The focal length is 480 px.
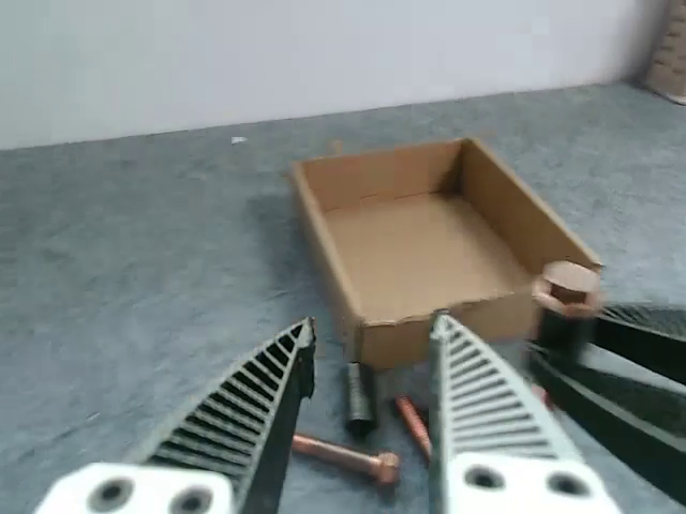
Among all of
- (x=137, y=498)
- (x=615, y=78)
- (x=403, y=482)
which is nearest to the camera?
(x=137, y=498)

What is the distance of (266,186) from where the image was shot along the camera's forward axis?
0.413m

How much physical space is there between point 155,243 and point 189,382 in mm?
127

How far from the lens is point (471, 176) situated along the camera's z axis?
1.282ft

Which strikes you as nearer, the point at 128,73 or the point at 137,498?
the point at 137,498

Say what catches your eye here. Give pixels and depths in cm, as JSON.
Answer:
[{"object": "bolt", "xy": [343, 456], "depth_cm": 23.8}]

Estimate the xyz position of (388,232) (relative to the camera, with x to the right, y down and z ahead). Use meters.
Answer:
(0.035, -0.018, 0.368)

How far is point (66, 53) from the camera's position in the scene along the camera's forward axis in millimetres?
401

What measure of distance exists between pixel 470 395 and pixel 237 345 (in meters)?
0.220

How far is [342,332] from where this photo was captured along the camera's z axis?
0.289m

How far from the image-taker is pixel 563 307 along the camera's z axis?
0.497ft

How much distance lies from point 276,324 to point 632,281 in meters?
0.249

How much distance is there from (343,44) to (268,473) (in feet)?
1.471

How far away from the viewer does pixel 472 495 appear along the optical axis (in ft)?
0.233

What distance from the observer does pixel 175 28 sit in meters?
0.413

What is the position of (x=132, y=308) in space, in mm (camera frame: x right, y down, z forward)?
(-136, 34, 314)

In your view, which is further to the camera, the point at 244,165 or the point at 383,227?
the point at 244,165

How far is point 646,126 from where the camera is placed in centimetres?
49.8
